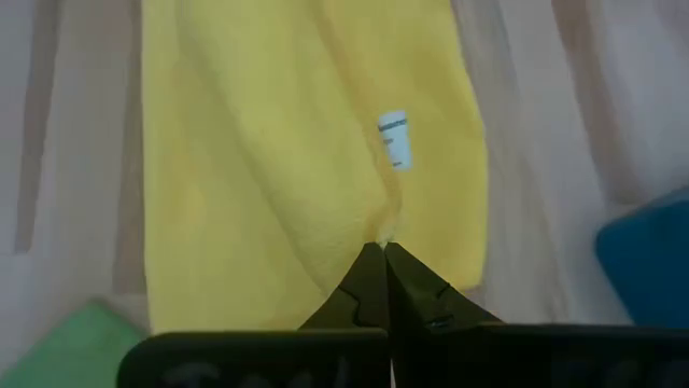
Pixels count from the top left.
Pixel (x=577, y=109) lies at roughly 0.25 metres from the camera.
Pixel (x=108, y=60) lies at roughly 0.22 metres from the camera.
Pixel (x=70, y=226) lies at roughly 0.20 metres from the camera.
